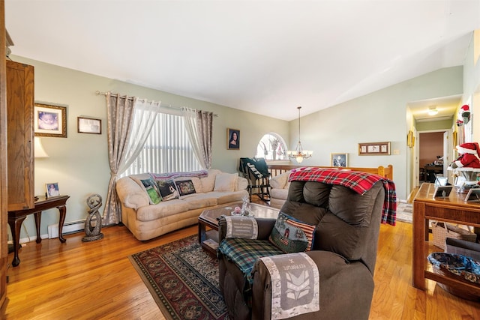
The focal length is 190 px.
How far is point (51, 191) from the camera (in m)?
2.658
